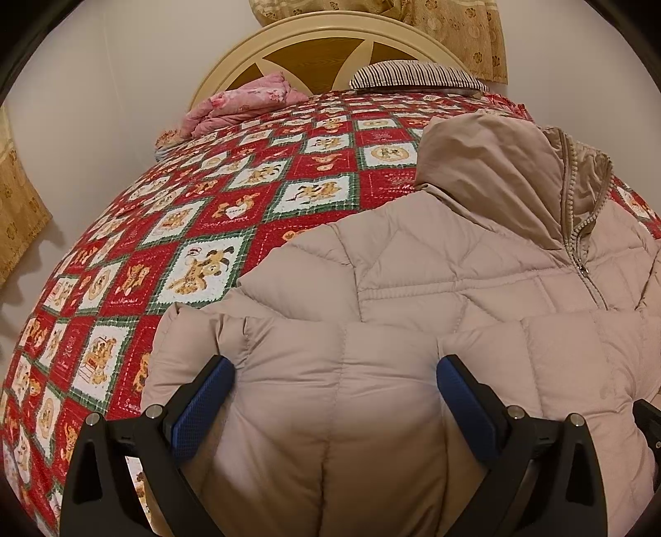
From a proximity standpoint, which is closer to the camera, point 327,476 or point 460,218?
point 327,476

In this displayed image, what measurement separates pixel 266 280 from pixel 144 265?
18.1cm

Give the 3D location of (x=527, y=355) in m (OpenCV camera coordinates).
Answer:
(0.091, 0.033, 0.090)

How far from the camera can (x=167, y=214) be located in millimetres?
293

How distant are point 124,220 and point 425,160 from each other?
517 millimetres

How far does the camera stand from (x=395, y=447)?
8.2cm

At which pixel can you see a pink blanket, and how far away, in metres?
(244, 103), 0.809 metres

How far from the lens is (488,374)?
92mm

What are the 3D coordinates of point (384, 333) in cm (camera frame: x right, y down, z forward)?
(2.4, 2.2, 11.5)

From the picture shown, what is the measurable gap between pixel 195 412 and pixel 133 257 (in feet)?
0.86

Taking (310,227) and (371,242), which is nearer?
(371,242)

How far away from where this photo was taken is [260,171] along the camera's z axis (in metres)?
0.33

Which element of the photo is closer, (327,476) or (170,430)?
(170,430)

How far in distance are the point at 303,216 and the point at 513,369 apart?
0.20m

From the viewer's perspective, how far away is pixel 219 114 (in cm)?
83.7

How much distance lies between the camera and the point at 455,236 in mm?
141

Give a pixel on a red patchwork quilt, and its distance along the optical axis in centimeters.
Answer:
(198, 231), 23.9 centimeters

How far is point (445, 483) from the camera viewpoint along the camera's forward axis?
0.07m

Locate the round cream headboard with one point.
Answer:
(330, 37)

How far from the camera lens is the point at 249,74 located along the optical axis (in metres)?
1.02

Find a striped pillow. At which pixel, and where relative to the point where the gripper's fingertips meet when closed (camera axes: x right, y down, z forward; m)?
(417, 74), offset (0.365, -0.942, 0.644)
